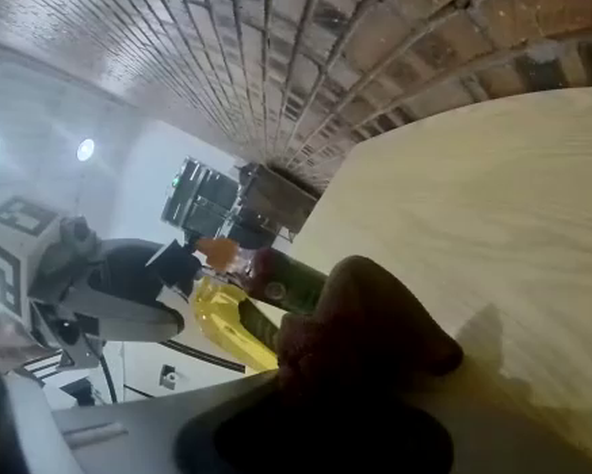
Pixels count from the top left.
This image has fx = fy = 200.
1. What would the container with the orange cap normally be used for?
Holding and dispensing its contents
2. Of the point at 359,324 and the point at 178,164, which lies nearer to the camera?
point at 359,324
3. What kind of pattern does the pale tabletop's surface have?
Light wood grain
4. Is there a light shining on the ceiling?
Yes, a round light is glowing up there.
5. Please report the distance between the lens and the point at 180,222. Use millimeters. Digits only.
5285
